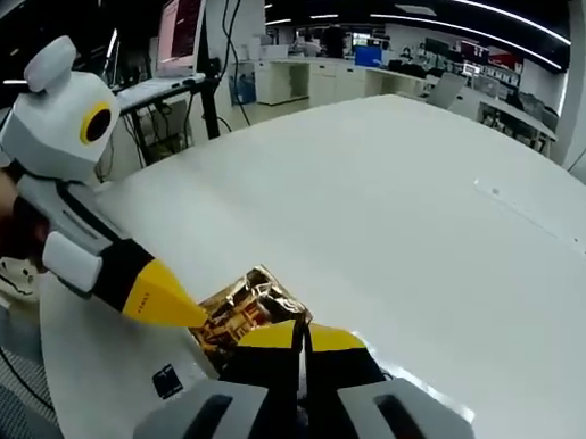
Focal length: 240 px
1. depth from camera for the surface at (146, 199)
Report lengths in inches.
11.8 in
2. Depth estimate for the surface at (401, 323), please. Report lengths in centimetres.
15.8 cm
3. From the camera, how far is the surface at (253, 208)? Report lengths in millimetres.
273 mm
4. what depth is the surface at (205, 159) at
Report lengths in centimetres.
38.6 cm
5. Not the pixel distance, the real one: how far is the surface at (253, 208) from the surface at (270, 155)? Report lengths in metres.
0.143 m
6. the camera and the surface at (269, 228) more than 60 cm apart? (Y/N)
N
